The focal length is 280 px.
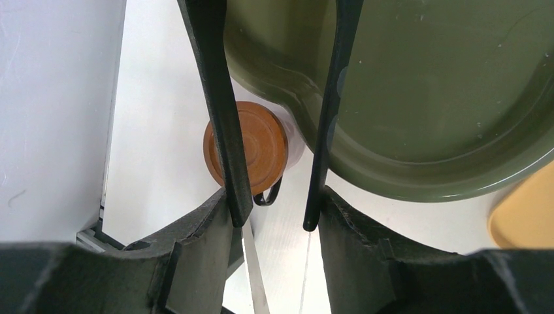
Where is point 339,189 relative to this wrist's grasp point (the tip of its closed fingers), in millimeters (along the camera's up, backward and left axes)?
(-27, -232, -83)

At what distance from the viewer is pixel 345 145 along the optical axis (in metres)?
0.121

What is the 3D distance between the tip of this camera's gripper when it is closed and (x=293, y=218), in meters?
0.276

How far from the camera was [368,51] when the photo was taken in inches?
4.51

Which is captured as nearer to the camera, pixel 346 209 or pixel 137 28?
pixel 346 209

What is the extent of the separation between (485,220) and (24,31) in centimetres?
71.1

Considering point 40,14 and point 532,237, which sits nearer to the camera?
point 532,237

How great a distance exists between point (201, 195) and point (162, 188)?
90 mm

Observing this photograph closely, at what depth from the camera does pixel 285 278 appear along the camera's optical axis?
17.07 inches

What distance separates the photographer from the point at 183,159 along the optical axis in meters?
0.487

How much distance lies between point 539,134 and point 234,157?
0.355 feet

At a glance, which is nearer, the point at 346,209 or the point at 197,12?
the point at 197,12

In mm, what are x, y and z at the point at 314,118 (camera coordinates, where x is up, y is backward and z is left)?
(17, -122, -15)

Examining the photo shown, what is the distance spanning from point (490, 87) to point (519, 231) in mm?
294

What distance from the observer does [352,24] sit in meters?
0.086

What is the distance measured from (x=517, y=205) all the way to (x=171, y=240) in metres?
0.367

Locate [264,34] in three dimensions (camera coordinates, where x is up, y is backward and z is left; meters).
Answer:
(0.055, -0.128, 0.007)

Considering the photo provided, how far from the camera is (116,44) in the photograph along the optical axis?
57.4 cm

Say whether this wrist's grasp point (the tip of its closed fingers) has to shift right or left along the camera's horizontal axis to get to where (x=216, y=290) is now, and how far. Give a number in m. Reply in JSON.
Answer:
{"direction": "left", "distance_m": 0.021}

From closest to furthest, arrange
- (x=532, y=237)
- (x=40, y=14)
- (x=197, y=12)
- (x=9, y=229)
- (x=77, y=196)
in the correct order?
(x=197, y=12) → (x=532, y=237) → (x=40, y=14) → (x=9, y=229) → (x=77, y=196)

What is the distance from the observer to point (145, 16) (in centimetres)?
48.0

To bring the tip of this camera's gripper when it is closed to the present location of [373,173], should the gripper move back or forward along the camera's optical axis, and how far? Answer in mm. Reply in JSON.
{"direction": "back", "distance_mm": 29}

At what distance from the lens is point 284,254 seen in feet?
1.408

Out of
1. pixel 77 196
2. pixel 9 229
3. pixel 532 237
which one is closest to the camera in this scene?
pixel 532 237

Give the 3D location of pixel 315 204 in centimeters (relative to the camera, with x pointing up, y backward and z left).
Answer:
(-2.1, -12.7, -1.6)

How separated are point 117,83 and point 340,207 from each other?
0.562 m

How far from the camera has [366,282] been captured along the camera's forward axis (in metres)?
0.068
